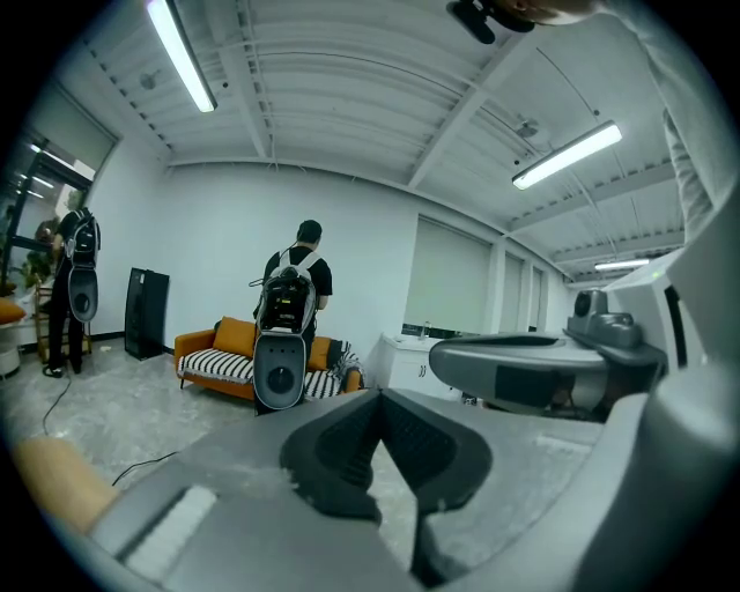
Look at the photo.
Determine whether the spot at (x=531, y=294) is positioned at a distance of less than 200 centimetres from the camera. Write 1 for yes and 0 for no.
0

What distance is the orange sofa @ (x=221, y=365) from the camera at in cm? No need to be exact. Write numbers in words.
one hundred eleven centimetres

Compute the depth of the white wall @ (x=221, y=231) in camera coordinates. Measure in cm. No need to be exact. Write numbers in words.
one hundred fifty-seven centimetres

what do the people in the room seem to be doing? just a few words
standing around wearing backpack-mounted gear

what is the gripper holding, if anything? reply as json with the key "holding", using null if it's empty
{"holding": null}

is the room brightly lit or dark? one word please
bright

